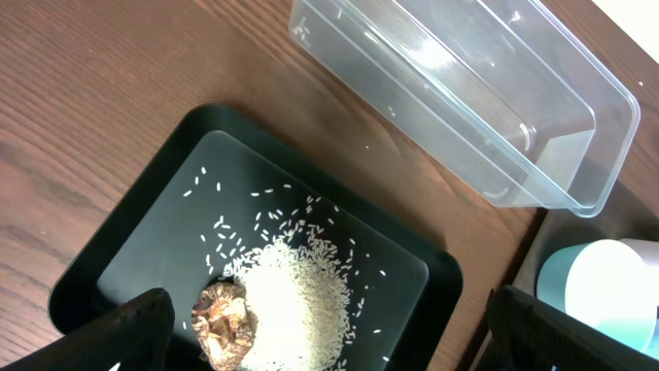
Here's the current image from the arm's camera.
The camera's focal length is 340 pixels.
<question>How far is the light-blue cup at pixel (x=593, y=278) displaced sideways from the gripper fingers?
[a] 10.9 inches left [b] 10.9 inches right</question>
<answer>b</answer>
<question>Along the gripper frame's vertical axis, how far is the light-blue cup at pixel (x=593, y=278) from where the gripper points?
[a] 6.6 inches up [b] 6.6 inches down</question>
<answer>b</answer>
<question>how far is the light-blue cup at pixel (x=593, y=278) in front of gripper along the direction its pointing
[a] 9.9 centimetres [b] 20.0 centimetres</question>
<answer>b</answer>
